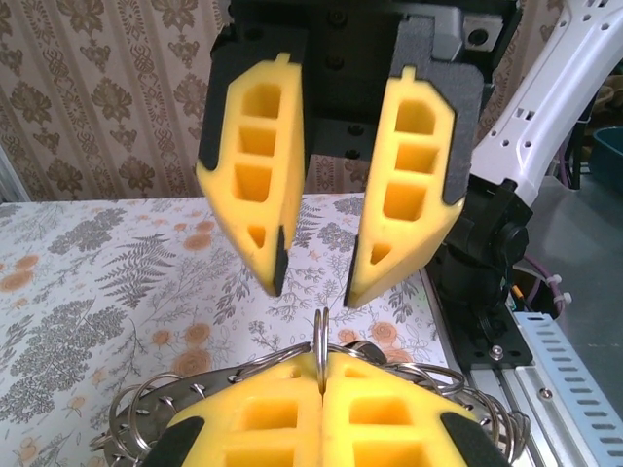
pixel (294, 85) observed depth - 109 millimetres
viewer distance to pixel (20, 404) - 352 millimetres
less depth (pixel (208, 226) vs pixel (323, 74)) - Pixel (323, 74)
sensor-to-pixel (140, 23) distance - 561 millimetres
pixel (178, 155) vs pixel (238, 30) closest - Pixel (238, 30)
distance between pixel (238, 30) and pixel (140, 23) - 557 millimetres
